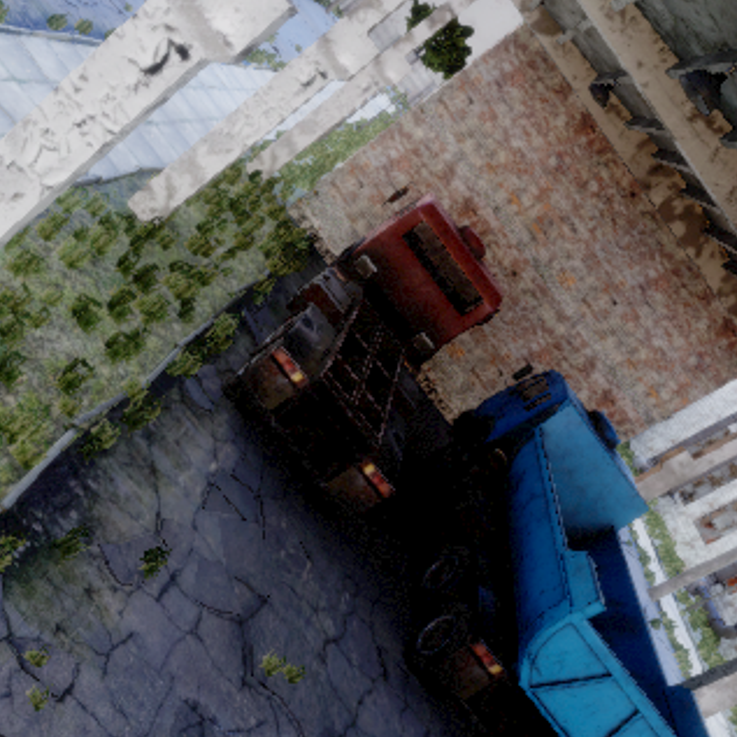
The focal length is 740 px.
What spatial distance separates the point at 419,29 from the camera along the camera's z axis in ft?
56.2

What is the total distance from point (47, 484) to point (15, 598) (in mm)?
1302

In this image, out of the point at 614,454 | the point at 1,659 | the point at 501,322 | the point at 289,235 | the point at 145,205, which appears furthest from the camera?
the point at 501,322

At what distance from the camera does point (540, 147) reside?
18.5 m

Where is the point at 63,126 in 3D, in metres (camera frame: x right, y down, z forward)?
(-2.56, -2.05, 5.96)

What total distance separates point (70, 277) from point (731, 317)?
51.7 ft

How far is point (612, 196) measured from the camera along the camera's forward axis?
18.7 m

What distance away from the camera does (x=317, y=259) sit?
64.5 ft

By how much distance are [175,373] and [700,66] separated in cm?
793

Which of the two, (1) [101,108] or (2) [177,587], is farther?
(2) [177,587]

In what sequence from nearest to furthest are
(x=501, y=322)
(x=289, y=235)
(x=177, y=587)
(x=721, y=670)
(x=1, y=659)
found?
1. (x=1, y=659)
2. (x=177, y=587)
3. (x=721, y=670)
4. (x=289, y=235)
5. (x=501, y=322)

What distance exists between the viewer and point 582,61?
1697cm

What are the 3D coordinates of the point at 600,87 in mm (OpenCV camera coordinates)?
(4448, -5480, 14065)

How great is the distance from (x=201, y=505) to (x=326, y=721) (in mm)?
2999

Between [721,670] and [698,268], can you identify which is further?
[698,268]

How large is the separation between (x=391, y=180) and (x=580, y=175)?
4758 mm

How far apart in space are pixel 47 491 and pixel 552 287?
49.1 feet

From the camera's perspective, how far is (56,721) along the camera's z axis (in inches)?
252

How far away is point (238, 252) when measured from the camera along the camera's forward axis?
15.3m

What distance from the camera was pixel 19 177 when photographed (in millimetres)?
6161

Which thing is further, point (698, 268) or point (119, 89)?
point (698, 268)

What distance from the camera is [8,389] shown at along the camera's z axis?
7821 millimetres

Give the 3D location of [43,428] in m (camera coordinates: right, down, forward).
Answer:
(-3.30, 0.57, 7.46)
